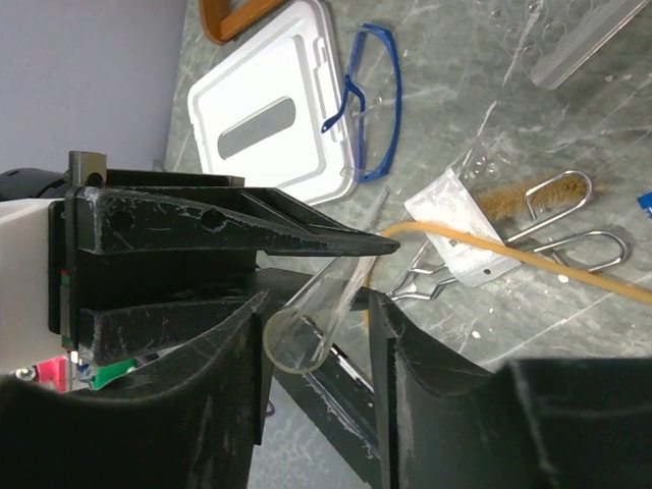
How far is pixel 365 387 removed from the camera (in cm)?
50.5

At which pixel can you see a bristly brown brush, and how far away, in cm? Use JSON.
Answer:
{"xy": [513, 198], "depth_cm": 33.6}

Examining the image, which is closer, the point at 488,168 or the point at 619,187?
the point at 619,187

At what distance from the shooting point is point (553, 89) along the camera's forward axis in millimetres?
314

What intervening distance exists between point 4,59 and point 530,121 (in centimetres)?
61.8

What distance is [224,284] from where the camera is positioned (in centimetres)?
20.8

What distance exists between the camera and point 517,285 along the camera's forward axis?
36.0 cm

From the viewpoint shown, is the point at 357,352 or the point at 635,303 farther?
the point at 357,352

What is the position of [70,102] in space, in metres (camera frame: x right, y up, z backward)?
(-0.360, 0.201, -0.631)

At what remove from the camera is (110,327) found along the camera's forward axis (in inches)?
6.21

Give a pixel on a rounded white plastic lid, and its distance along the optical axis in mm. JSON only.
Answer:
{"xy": [273, 108], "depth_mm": 520}

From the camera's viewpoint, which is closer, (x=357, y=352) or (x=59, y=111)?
(x=357, y=352)

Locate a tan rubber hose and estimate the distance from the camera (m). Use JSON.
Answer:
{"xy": [554, 267], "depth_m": 0.332}

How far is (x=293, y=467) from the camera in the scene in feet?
2.051

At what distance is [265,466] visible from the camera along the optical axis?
679mm

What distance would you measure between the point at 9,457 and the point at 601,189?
354 millimetres

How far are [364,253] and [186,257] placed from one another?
77mm

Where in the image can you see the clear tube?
(329, 286)

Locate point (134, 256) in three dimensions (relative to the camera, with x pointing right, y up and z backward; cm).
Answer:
(-7.4, -0.5, -17.4)

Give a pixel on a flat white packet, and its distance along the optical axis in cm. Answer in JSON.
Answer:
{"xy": [462, 224], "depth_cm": 36.1}

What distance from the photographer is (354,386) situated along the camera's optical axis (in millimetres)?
516

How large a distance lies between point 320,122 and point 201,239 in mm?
332
